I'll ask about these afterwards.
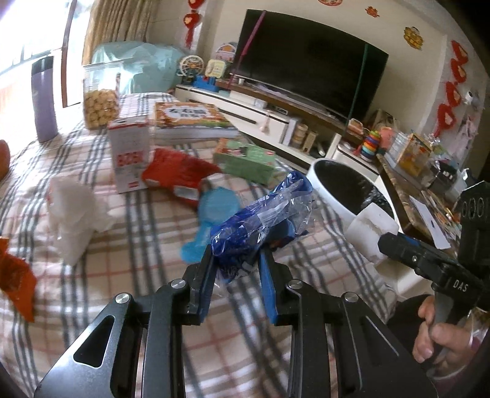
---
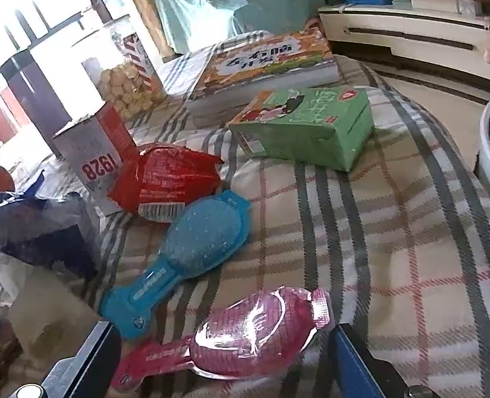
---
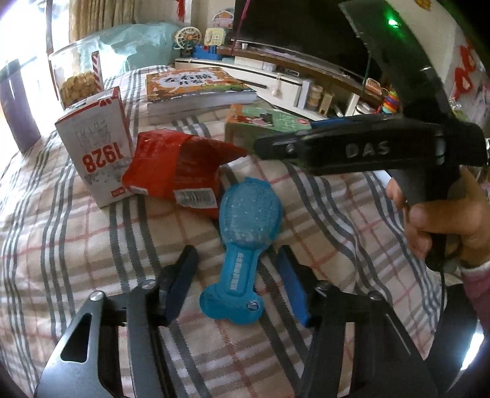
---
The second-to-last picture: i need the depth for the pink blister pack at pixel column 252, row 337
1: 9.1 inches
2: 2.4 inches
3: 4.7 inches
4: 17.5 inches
3
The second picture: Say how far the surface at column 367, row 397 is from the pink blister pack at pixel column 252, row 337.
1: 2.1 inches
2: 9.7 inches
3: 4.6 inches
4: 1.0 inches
1
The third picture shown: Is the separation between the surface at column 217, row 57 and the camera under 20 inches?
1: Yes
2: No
2
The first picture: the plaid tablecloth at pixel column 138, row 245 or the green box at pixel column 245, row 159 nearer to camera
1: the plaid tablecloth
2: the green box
1
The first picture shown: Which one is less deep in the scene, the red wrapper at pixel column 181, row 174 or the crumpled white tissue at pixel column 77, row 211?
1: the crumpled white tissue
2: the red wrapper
1
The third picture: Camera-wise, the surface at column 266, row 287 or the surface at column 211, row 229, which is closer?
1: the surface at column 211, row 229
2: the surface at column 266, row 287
2
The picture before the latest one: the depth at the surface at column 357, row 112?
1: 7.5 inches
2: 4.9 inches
1
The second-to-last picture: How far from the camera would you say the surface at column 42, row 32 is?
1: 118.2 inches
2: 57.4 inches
1
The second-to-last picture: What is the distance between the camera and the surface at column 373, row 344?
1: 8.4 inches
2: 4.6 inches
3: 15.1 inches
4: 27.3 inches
2
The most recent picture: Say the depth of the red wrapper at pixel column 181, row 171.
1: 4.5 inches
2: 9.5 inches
1
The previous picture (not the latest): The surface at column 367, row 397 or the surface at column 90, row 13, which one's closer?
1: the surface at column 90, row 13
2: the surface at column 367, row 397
2
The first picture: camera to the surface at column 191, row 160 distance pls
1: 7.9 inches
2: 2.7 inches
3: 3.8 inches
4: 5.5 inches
1
